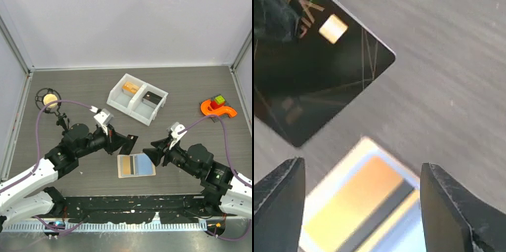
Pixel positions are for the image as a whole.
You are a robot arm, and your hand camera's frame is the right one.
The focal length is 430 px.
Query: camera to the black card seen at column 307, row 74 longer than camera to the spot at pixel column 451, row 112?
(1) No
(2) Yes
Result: 1
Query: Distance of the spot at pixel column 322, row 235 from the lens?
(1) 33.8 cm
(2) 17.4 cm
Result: 1
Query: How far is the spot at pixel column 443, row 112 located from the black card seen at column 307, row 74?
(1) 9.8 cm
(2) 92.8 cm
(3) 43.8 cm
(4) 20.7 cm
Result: 4
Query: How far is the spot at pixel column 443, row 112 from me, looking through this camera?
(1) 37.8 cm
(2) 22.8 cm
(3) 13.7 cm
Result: 1
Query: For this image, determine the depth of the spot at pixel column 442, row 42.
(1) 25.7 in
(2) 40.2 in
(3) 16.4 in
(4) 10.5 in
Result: 3
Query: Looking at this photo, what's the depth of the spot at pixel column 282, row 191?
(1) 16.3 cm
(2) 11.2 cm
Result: 2
